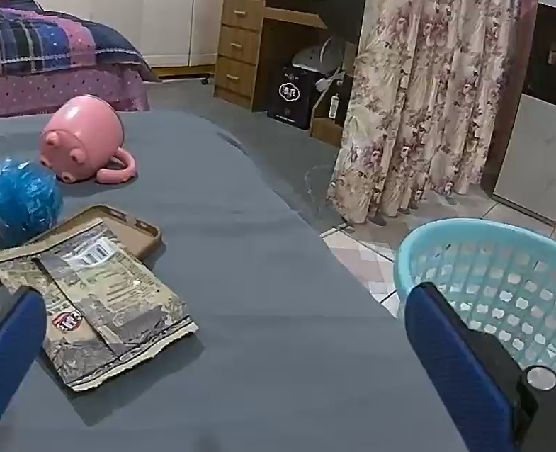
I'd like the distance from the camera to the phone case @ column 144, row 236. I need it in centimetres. about 34.3 centimetres
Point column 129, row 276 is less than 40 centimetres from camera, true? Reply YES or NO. YES
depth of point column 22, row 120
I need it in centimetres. about 49.6 centimetres
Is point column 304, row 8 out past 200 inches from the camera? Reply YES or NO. NO
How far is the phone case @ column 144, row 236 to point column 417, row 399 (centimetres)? about 23.9 centimetres
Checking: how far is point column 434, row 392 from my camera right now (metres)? about 0.251 metres
